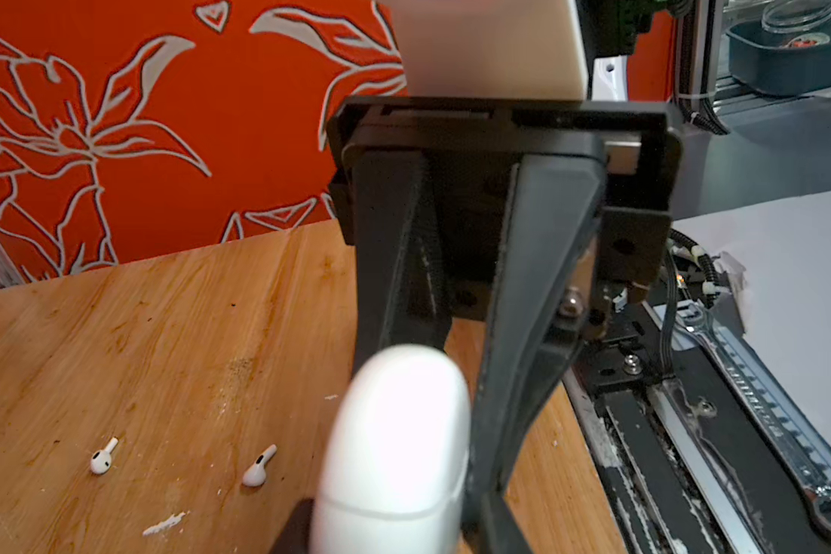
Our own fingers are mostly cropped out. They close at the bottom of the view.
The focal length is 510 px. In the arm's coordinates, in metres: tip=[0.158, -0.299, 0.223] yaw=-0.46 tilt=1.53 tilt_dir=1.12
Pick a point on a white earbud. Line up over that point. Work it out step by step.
White earbud: at (256, 477)
Spot straight below the gripper: (391, 525)
Gap right in the picture ≈ -0.146 m
Gap up in the picture ≈ 0.176 m
Picture right, in the arm's axes = (cos(yaw), sin(yaw)) = (cos(-0.46), sin(-0.46)) = (0.896, -0.444)
Picture up, in the arm's axes = (-sin(yaw), cos(yaw)) = (0.444, 0.896)
Move = gap right × picture right + gap up × picture up = -0.146 × (0.896, -0.444) + 0.176 × (0.444, 0.896) = (-0.053, 0.223) m
Target = tip + move = (0.158, -0.299) + (-0.053, 0.223) = (0.105, -0.076) m
Length of the move = √((-0.053)² + 0.223²) = 0.229 m
Lined up before moving (within 0.02 m)? 0.229 ≥ 0.02, so no
